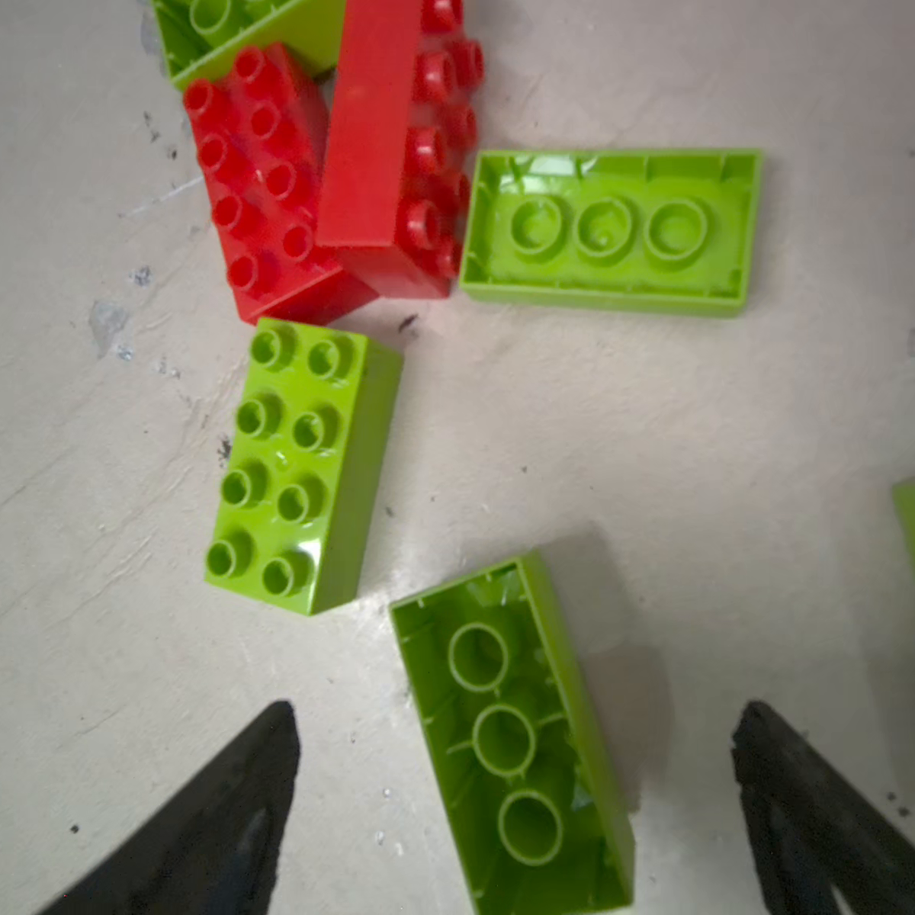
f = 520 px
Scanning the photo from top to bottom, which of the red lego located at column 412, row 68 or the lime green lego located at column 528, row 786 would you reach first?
The red lego.
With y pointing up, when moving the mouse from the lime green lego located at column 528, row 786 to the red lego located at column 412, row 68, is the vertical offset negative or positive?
Positive.
